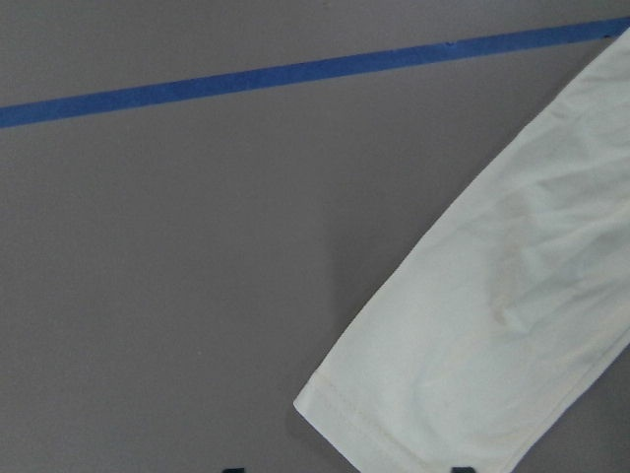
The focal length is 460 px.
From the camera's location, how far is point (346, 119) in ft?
0.751

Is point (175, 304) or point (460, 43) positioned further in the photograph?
point (460, 43)

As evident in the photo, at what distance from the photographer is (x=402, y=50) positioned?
0.234 meters

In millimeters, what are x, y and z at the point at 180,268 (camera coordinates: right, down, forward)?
(-64, 14, 217)

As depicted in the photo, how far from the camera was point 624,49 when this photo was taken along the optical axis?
23.8 cm

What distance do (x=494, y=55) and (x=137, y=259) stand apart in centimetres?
20.7

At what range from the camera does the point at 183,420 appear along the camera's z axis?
212 millimetres

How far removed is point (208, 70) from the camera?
225 mm

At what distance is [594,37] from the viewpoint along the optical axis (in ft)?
0.797

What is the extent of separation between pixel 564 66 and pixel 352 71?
0.370 ft

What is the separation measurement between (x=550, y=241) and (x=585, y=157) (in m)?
0.048

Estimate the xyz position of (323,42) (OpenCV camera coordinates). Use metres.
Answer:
(0.004, -0.099, 0.231)

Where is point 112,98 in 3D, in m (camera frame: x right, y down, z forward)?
(-0.098, -0.068, 0.221)

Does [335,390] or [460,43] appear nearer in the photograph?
[335,390]

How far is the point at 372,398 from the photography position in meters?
0.216

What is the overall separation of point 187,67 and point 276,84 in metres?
0.044

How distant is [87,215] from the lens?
21.6cm

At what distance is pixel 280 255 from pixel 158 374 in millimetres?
79

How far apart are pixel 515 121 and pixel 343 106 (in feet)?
0.294

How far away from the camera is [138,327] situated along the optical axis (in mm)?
214
